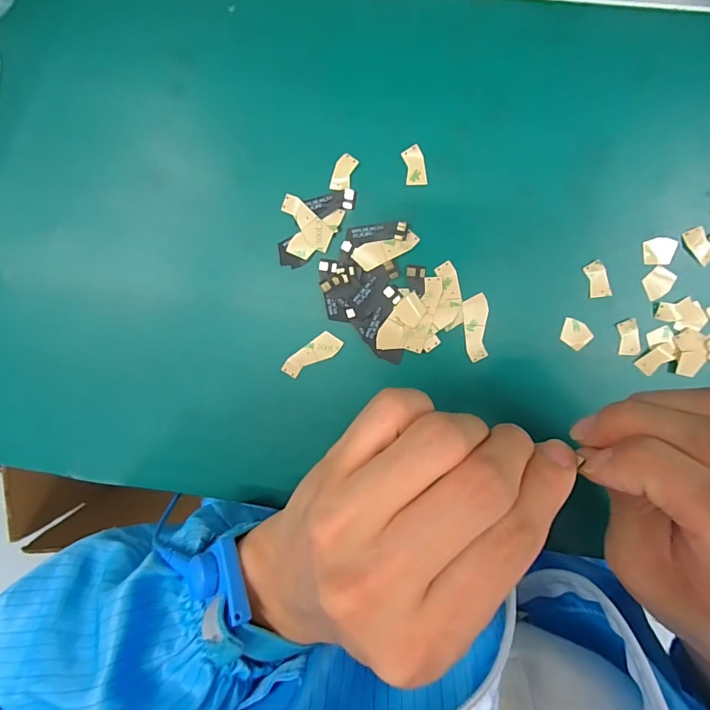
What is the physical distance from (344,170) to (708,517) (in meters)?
0.215

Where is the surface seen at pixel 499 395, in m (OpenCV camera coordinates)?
(0.082, 0.022, 0.245)

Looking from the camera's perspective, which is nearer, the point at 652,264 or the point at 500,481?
the point at 500,481

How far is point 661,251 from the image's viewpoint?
22.7cm

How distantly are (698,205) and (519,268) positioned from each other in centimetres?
9.8

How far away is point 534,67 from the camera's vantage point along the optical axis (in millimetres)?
224

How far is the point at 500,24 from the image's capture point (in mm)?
223

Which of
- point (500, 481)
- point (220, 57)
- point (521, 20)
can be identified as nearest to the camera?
point (500, 481)

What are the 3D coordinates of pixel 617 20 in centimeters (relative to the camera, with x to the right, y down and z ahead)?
(13.7, -17.6, 21.4)

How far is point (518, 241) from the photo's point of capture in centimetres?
23.5

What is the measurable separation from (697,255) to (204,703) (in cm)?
30.9

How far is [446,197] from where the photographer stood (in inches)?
9.27

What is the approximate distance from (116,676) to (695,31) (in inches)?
15.64

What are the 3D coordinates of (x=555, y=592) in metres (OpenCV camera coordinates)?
(0.107, 0.125, 0.233)

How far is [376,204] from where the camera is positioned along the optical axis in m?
0.239

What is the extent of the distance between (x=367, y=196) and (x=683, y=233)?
172mm

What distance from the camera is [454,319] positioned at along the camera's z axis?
24.3cm

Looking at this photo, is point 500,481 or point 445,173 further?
point 445,173

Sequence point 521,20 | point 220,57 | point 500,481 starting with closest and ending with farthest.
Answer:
point 500,481 < point 521,20 < point 220,57

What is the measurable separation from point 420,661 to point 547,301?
0.614 ft

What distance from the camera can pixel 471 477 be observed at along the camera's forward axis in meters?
0.122

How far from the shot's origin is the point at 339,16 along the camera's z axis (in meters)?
0.234

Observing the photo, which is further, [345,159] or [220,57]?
[220,57]
